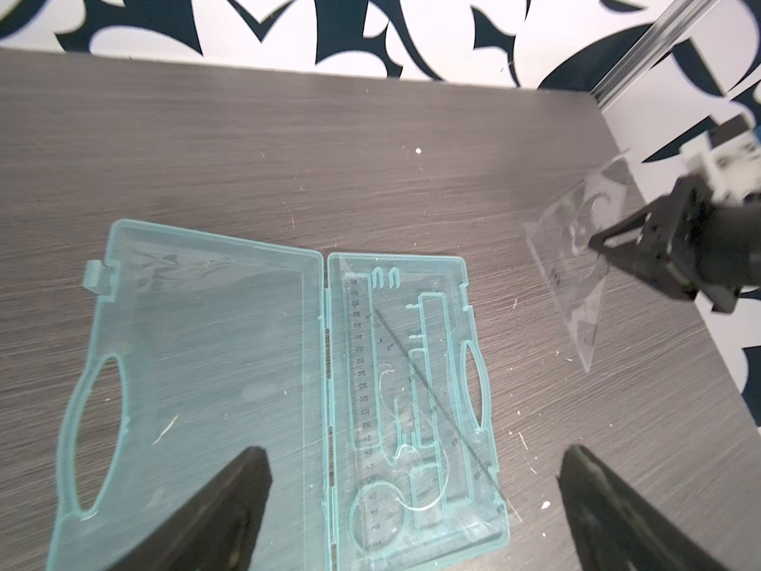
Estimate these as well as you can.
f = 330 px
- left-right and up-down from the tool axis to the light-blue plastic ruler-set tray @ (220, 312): Left by 15.7 cm, down by 5.9 cm
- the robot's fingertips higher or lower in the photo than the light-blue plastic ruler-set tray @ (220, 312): Lower
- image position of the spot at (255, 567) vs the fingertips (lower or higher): Lower
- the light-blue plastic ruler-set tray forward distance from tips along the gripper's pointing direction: 17.6 cm
